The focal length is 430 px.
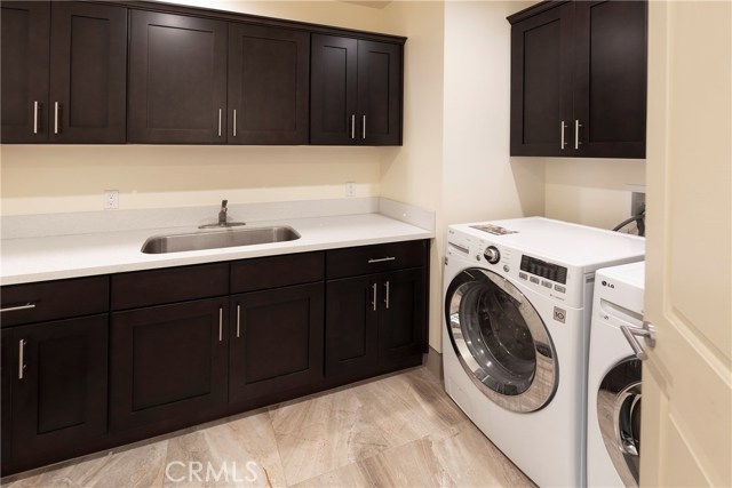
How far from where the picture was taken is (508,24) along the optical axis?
2.57 meters

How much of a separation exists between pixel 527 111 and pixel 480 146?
324 millimetres

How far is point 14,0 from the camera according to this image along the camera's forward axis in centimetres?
190

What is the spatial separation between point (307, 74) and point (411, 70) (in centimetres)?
69

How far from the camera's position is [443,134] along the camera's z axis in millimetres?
2473

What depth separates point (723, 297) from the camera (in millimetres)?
646

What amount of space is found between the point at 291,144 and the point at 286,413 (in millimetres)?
1534

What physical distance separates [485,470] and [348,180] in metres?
2.06

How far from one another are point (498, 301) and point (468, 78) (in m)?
1.31

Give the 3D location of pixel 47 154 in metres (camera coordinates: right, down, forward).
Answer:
(-1.71, -0.48, 2.30)

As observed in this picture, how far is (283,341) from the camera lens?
2281mm

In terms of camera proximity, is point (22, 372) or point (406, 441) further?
point (406, 441)

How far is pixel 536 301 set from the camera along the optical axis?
171 centimetres

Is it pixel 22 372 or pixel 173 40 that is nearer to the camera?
pixel 22 372

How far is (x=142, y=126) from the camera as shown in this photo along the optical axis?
221 cm

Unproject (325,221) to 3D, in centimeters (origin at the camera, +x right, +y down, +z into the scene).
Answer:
(-28, -16, 295)

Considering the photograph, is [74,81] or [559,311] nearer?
[559,311]

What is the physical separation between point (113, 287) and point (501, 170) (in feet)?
7.20

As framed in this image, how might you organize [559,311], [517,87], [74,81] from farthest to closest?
[517,87] > [74,81] > [559,311]

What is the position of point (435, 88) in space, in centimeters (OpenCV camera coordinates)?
(41, -92, 253)

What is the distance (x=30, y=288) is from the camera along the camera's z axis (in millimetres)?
1706

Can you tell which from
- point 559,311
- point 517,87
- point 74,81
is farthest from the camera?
point 517,87

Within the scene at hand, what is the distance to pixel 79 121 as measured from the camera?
2.08 meters
